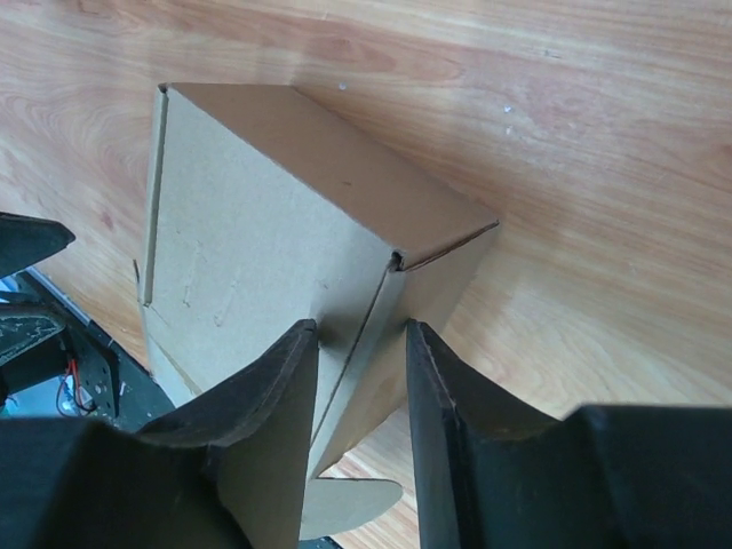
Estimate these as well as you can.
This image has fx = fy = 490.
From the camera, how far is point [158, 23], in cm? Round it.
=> 25
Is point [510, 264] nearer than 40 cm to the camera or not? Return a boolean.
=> true
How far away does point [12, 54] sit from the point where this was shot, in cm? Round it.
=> 38
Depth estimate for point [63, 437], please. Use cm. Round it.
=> 3
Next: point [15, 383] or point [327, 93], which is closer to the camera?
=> point [327, 93]
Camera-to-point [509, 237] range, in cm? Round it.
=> 17
